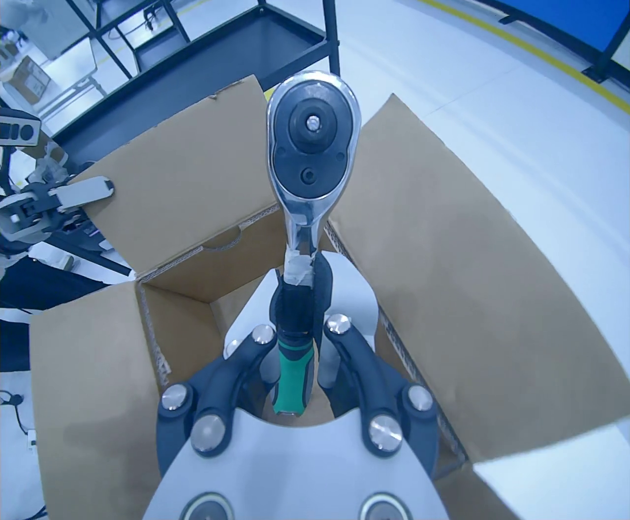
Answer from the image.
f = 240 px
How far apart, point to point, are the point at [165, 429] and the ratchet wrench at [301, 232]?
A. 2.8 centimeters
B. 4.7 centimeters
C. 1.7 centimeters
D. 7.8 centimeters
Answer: D
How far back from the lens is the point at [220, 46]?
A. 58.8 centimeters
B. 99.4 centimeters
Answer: A
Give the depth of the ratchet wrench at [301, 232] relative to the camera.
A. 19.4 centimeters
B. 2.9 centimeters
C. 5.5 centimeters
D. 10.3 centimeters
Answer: D
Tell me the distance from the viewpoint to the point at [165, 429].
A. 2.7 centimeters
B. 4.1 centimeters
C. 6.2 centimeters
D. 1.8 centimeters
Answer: C
